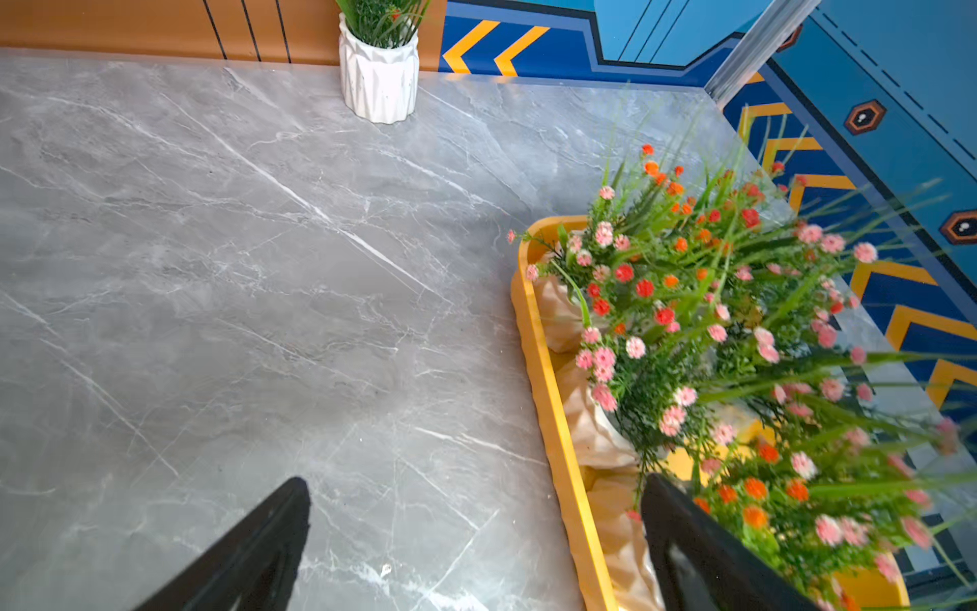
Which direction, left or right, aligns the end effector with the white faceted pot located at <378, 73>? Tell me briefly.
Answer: My answer: left.
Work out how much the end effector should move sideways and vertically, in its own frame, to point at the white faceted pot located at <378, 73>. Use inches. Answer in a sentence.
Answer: Move 4.2 inches to the left and 4.9 inches up.
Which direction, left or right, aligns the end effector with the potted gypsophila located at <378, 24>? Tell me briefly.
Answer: My answer: left.
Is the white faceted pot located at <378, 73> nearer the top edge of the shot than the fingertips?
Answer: Yes.
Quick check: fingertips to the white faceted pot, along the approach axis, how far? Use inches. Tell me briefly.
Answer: 14.5 inches.
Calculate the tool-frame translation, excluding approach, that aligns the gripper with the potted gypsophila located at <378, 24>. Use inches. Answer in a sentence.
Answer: The sideways and vertical offset from the gripper's axis to the potted gypsophila located at <378, 24> is 3.8 inches to the left and 6.4 inches up.
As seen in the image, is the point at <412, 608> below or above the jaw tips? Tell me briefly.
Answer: The point at <412, 608> appears below the jaw tips in the image.
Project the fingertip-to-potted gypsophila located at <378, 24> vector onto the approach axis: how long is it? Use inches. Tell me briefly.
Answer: 13.7 inches.
